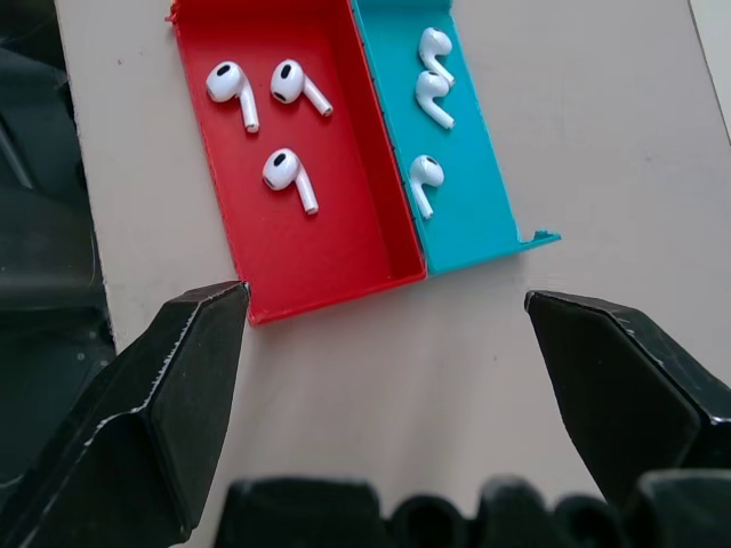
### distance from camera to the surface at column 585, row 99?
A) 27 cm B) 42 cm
A) 27 cm

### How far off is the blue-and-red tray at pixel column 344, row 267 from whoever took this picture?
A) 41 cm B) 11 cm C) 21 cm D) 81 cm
C) 21 cm

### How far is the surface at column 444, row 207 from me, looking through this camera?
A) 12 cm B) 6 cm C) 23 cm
C) 23 cm

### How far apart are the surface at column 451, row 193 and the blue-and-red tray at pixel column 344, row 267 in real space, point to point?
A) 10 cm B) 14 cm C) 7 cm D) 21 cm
C) 7 cm

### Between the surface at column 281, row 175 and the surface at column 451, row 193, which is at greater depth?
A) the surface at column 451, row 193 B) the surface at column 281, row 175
A) the surface at column 451, row 193

